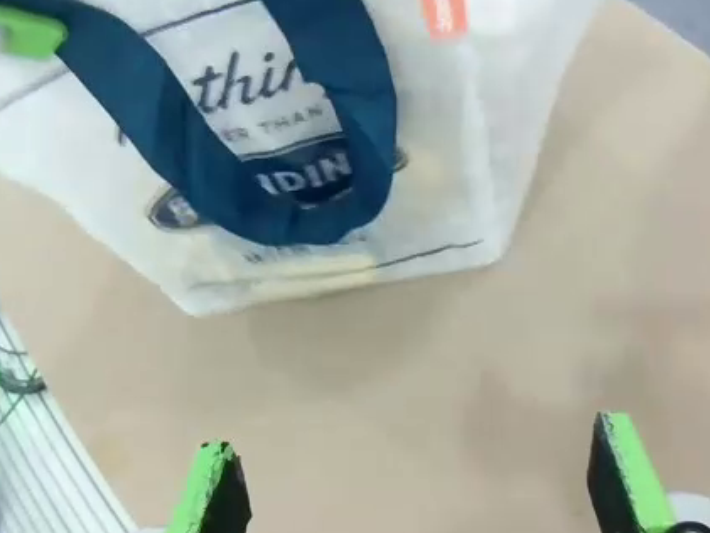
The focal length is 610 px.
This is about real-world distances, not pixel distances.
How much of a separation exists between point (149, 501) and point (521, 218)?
1.320ft

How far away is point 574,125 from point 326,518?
353 millimetres

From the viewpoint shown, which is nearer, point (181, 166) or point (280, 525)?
point (181, 166)

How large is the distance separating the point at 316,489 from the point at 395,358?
0.393ft

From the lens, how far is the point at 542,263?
16.64 inches

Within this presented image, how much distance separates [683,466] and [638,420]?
0.045 m

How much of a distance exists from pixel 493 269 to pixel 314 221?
197 mm

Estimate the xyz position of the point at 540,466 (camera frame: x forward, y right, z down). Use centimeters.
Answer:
(38.9, 12.7, 13.4)

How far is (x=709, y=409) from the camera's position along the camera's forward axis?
352 millimetres

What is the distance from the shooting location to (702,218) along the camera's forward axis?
382 millimetres

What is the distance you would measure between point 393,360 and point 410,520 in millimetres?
119

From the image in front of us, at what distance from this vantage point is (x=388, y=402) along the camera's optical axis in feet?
1.463

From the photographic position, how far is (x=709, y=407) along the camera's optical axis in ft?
1.155

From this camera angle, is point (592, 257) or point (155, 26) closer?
point (155, 26)

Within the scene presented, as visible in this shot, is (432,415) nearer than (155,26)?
No

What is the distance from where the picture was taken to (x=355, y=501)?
43.7 centimetres

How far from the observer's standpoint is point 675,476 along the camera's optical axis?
35.0 centimetres

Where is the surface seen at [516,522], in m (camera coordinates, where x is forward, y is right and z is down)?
(0.386, 0.112, 0.173)

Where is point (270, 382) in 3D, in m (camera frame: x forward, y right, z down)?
(0.491, -0.069, 0.094)

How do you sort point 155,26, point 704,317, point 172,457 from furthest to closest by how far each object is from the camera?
point 172,457 > point 704,317 > point 155,26

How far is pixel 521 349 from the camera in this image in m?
0.415

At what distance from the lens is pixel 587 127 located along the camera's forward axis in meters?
0.433

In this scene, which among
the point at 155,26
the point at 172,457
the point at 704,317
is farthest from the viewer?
the point at 172,457
